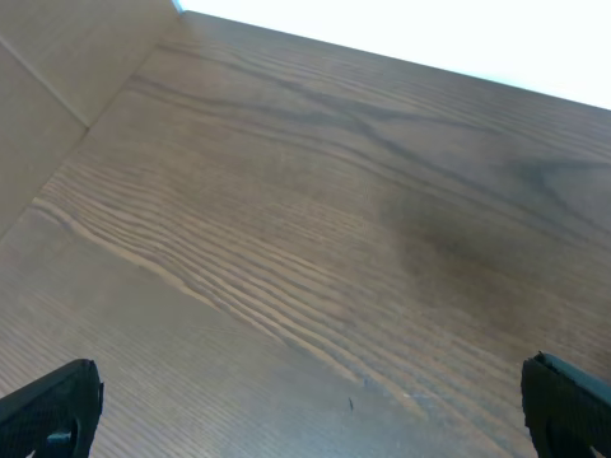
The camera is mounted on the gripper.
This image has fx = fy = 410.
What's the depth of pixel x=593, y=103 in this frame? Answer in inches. 16.3 in
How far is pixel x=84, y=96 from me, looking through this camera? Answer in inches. 20.9 in
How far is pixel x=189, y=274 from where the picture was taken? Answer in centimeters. 43.4 cm
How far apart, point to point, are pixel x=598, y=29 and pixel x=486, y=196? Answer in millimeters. 172 mm
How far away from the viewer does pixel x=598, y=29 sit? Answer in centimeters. 34.9 cm
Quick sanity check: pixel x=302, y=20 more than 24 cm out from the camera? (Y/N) Y
